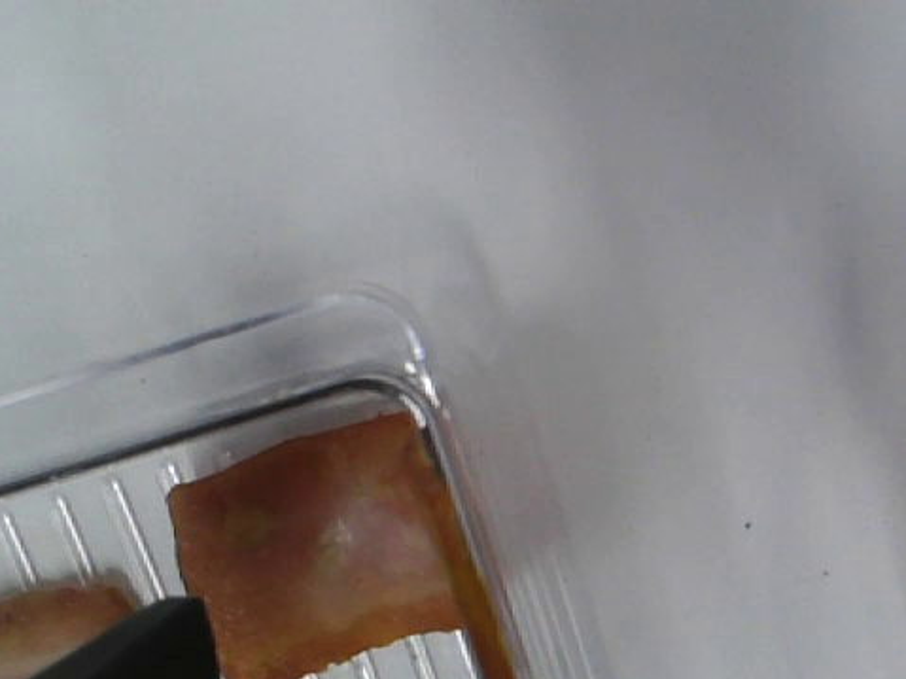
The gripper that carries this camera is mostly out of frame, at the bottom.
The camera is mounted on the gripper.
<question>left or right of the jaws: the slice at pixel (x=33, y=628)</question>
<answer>I'm going with left.</answer>
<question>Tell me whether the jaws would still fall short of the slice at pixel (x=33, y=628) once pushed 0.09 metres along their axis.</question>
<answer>no</answer>
